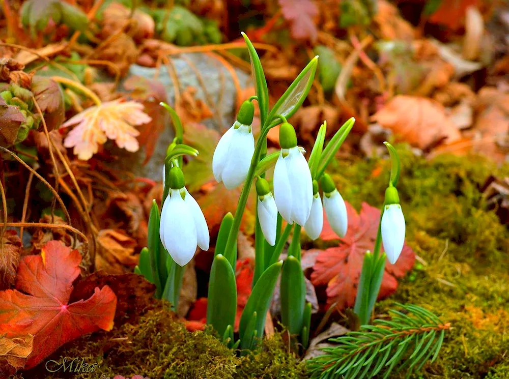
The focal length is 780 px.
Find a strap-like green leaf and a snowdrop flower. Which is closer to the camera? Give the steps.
Strap-like green leaf: pixel (156, 251), depth ≈ 32.8 cm
Snowdrop flower: pixel (292, 179), depth ≈ 26.8 cm
Compare the depths: 26.8 < 32.8
Closer: snowdrop flower
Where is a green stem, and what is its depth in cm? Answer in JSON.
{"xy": [245, 196], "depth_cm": 29.1}
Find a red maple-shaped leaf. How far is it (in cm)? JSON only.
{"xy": [351, 259], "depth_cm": 36.3}
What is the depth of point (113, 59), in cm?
48.3
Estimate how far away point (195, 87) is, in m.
0.502
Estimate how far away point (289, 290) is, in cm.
33.0
